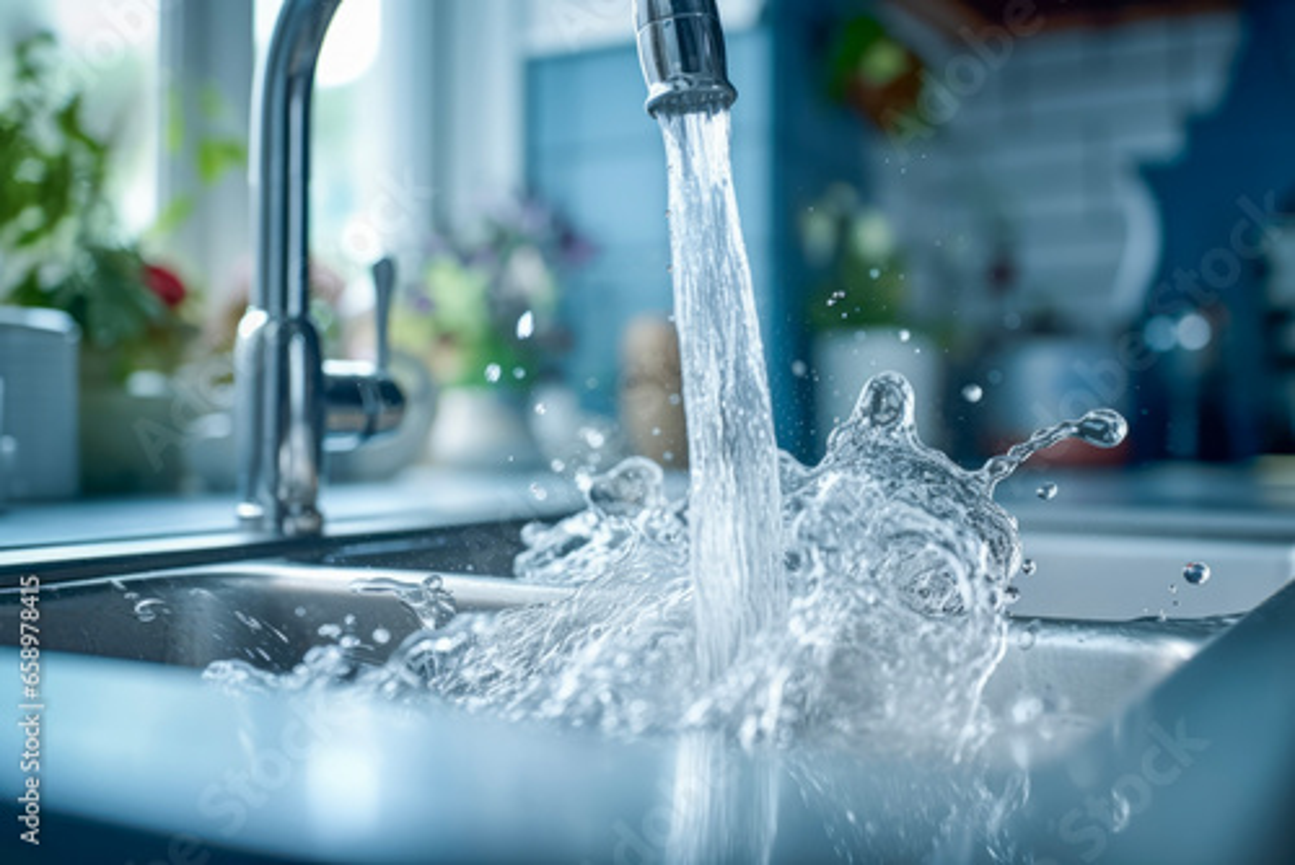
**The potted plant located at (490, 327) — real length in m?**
0.27 m

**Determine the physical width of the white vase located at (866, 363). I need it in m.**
0.12 m

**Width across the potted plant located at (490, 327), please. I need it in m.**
0.17 m

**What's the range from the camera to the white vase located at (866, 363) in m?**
1.94 m

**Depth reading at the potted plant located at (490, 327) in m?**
2.01 m

